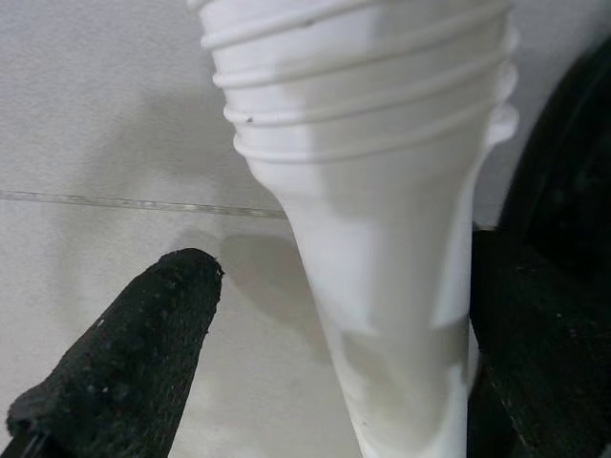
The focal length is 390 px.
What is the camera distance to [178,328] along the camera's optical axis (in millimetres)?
73

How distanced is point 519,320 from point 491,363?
0.01m

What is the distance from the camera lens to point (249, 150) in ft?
0.22

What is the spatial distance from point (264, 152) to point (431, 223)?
0.03 m

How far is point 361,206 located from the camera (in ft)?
0.21

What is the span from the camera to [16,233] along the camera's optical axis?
11.9 cm

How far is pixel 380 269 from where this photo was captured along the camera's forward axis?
0.238 ft

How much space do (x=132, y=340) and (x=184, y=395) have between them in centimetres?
2.1

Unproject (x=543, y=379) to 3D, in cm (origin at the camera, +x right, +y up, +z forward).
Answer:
(3.9, -2.4, 6.3)

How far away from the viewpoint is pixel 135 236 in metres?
0.12

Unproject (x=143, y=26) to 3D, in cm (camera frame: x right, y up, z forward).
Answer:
(-3.6, 4.6, 8.6)

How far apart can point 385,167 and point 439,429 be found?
0.08 m

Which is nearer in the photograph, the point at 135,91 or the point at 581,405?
the point at 581,405

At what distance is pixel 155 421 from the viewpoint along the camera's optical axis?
0.06 meters

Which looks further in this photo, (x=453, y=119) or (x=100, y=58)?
(x=100, y=58)

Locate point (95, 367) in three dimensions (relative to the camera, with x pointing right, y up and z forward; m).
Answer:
(-0.031, -0.020, 0.057)

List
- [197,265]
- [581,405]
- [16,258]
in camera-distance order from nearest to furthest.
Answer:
1. [581,405]
2. [197,265]
3. [16,258]

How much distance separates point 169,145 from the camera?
0.330 feet

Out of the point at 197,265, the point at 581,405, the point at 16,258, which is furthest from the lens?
the point at 16,258

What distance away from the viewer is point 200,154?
0.10m

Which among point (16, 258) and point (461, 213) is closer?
point (461, 213)

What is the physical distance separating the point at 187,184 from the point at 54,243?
51 mm

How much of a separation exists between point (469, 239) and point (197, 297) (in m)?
0.06
